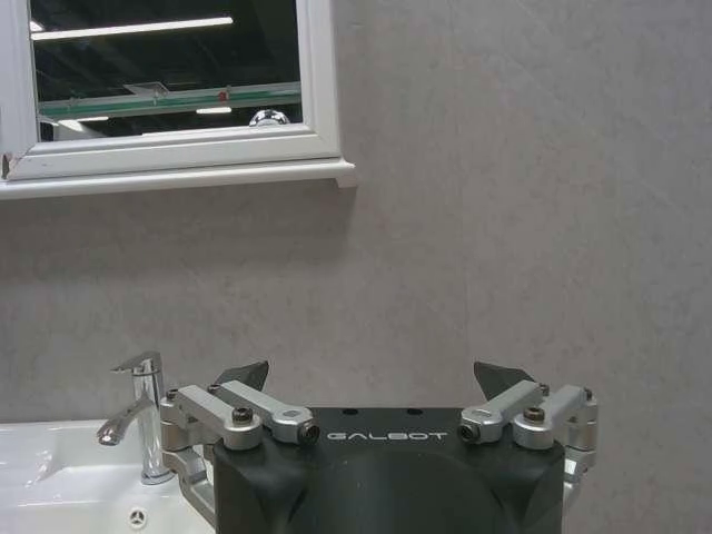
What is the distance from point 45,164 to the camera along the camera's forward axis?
23.79 inches

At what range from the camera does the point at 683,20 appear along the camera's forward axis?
663 mm

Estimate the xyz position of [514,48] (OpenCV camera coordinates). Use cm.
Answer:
(25.7, -34.8, 67.8)

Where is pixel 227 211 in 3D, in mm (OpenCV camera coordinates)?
(-200, -94, 706)

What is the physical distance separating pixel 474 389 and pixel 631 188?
399 mm

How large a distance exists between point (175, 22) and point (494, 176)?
529 millimetres

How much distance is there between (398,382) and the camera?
69.9 centimetres

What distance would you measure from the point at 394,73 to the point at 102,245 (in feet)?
1.812

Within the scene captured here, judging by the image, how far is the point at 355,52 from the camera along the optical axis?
27.21 inches

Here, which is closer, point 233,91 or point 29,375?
point 233,91

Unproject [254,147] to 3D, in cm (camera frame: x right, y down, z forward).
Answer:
(-13.1, -16.7, 59.0)

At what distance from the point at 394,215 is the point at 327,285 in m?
0.155

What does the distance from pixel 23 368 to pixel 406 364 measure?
644 millimetres

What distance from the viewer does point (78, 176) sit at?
1.991 ft

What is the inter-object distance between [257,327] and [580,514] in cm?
59.8

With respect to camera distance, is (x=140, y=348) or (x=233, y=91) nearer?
(x=233, y=91)

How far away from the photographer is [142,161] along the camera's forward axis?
597 mm

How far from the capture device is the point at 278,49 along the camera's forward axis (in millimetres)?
618

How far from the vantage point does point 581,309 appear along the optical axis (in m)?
0.681

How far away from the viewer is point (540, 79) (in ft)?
2.220
